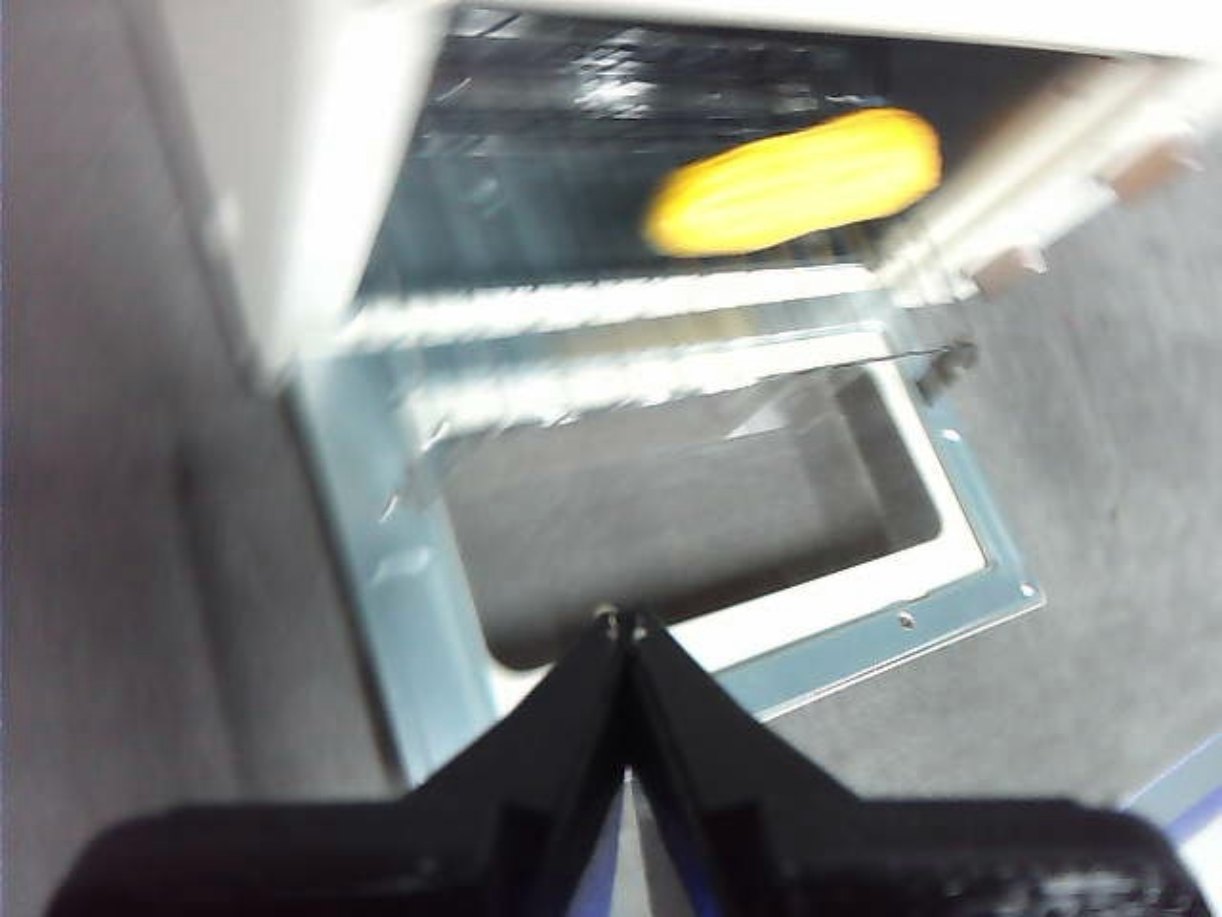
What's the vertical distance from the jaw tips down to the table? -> 19.4 centimetres
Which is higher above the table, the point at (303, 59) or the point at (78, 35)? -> the point at (303, 59)
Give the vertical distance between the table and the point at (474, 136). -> 3.2 centimetres
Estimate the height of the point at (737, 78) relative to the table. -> 5.2 centimetres
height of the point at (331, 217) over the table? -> 12.0 centimetres
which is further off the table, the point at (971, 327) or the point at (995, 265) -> the point at (995, 265)
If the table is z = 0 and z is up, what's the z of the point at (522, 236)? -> 3.9 centimetres
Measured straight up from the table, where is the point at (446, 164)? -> 3.4 centimetres
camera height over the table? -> 30.7 centimetres
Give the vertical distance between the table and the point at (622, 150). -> 3.3 centimetres
